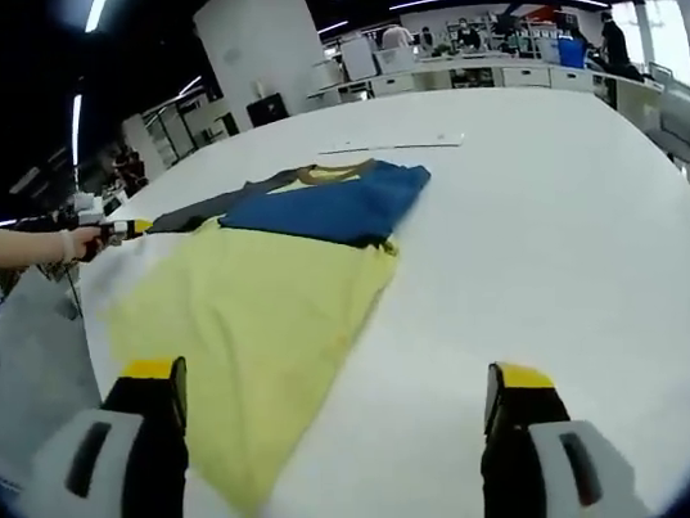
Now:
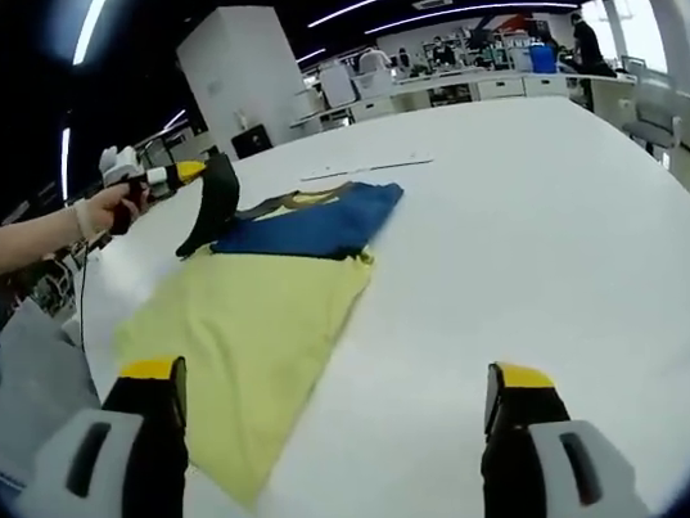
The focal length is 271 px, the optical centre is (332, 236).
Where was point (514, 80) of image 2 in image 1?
[540, 70]
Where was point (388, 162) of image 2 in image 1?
[413, 142]
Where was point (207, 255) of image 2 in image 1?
[214, 229]
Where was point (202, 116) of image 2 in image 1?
[218, 83]
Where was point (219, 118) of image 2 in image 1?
[235, 86]
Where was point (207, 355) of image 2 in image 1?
[210, 340]
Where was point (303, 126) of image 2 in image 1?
[321, 97]
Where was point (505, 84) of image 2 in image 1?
[531, 73]
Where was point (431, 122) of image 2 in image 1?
[455, 104]
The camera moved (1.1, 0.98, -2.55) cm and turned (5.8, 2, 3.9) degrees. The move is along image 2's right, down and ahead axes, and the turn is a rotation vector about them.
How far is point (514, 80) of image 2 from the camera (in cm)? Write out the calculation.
Match in image 1: (540, 70)
Lens distortion: too large to triangulate
Depth by eye ≈ 148.8 cm
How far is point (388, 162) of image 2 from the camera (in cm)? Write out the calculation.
Match in image 1: (413, 142)
Lens distortion: too large to triangulate
Depth by eye ≈ 48.7 cm
